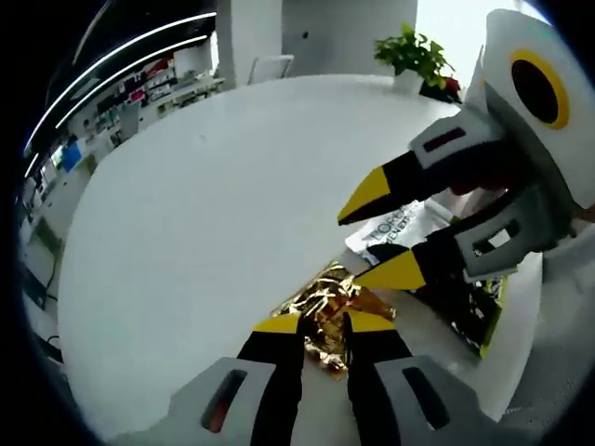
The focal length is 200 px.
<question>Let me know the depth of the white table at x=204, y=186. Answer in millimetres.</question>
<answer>~213mm.</answer>
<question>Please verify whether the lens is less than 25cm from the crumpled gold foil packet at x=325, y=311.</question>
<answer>Yes.</answer>
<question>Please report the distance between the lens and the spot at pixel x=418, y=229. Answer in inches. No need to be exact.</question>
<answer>~7in.</answer>
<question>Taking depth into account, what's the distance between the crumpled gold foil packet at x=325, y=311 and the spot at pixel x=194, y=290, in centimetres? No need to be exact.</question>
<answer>~10cm.</answer>
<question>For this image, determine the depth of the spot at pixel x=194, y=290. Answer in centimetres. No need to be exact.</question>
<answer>~13cm.</answer>
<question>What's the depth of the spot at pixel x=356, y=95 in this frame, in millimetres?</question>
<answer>~531mm.</answer>
